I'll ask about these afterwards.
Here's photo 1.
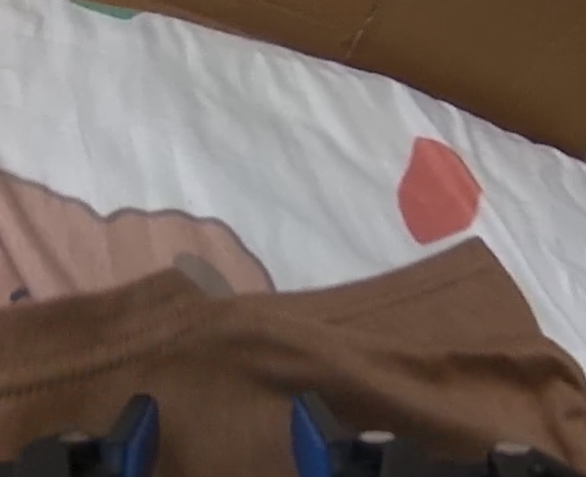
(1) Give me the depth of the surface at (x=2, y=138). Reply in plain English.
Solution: Maybe 0.232 m.
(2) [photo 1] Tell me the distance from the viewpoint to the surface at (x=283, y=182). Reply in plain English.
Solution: About 0.294 m.
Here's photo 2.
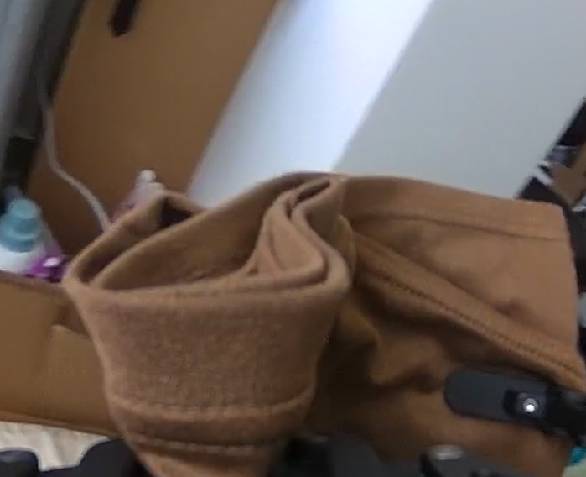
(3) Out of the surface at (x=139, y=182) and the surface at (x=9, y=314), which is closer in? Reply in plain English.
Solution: Looks like the surface at (x=9, y=314).
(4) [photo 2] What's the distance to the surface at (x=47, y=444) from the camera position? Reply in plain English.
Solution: 0.691 m or so.
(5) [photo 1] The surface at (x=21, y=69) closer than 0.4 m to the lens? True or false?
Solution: True.
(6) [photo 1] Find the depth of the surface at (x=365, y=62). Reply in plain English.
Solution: 0.410 m.
